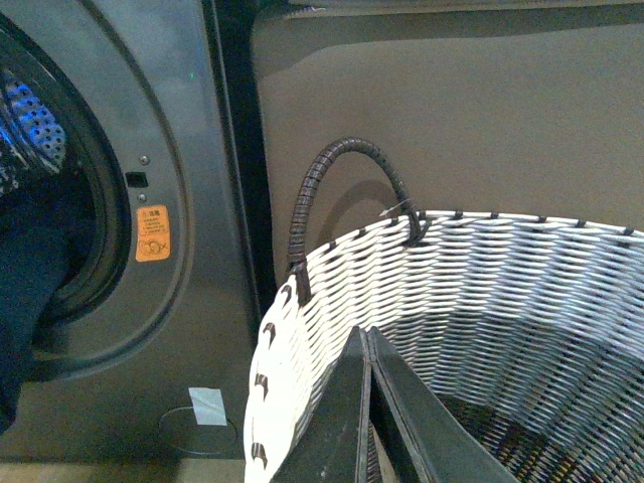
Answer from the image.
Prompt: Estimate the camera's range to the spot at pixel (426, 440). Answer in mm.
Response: The spot at pixel (426, 440) sits about 62 millimeters away.

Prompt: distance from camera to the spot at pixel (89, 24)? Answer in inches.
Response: It's roughly 11.9 inches from the lens.

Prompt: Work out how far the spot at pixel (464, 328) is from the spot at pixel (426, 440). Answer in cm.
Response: 40.5 centimeters or so.

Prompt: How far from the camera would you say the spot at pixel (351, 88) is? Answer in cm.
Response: I'd say 34.2 centimeters.

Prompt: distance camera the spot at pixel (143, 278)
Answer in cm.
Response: Looks like 42.0 centimeters.

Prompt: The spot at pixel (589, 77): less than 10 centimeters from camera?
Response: Nope.

